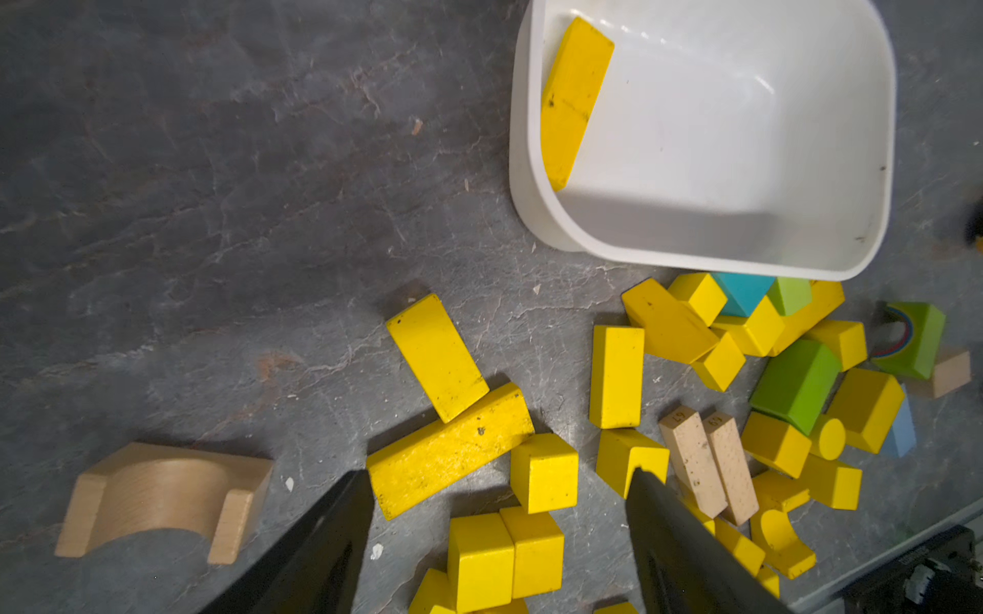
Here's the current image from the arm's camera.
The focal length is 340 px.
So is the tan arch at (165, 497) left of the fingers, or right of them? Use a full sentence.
In the photo, the tan arch at (165, 497) is found to the left of the gripper.
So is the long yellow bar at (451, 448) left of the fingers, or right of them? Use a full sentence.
In the photo, the long yellow bar at (451, 448) is found to the left of the gripper.
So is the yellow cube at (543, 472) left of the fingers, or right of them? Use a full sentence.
In the photo, the yellow cube at (543, 472) is found to the right of the gripper.
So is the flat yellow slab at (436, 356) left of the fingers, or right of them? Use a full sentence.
In the photo, the flat yellow slab at (436, 356) is found to the left of the gripper.
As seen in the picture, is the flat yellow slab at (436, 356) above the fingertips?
Yes.
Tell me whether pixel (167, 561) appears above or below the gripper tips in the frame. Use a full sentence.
Pixel (167, 561) appears below the gripper tips in the frame.
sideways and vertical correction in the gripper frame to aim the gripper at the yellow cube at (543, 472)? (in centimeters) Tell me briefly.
Go 2.7 cm to the right and 7.8 cm down.
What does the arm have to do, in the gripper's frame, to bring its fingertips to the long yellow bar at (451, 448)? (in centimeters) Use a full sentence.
It's 2.4 cm to the left, 6.6 cm down and 7.1 cm forward.
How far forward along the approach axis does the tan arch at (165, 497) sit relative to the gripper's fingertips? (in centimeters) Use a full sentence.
The fingertips would draw level with the tan arch at (165, 497) after a forward move of 3.4 cm.
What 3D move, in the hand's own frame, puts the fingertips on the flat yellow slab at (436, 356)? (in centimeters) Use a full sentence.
It's 3.2 cm to the left, 2.1 cm down and 8.9 cm forward.
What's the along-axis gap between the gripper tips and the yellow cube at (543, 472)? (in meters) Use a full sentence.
The gripper's remaining advance to be level with the yellow cube at (543, 472) is 0.067 m.
